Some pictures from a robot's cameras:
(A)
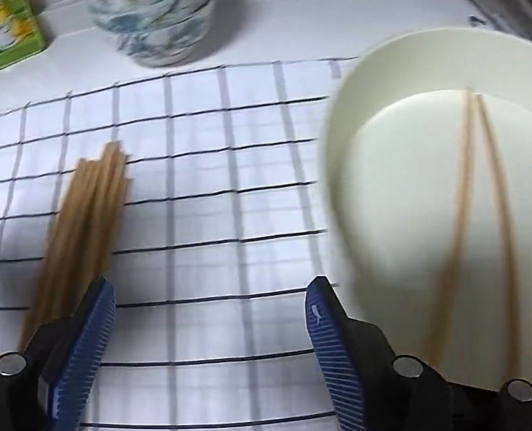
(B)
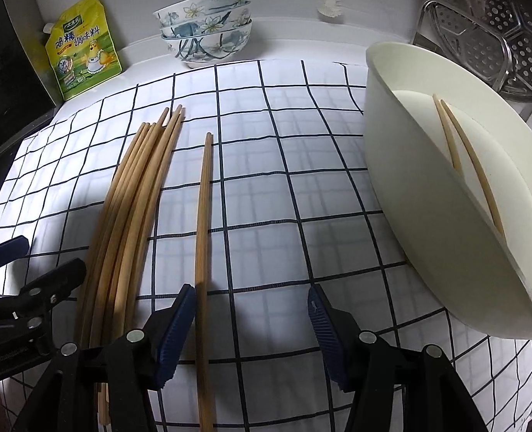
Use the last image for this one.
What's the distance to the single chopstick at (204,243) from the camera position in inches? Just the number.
5.5
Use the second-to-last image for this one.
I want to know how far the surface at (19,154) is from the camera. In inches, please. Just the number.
12.2
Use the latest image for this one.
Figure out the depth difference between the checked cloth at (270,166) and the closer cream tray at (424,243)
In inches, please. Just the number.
2.7
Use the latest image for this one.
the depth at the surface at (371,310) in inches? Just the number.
4.8
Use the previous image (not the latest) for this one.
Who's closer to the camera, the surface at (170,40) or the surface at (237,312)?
surface at (237,312)
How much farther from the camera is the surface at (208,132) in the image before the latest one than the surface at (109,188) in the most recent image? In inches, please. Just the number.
5.9
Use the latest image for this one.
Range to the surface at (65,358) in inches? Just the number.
1.9
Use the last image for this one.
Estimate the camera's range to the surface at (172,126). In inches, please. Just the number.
7.6
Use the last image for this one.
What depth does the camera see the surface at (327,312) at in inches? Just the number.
3.6
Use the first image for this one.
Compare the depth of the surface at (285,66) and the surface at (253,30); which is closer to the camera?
surface at (285,66)
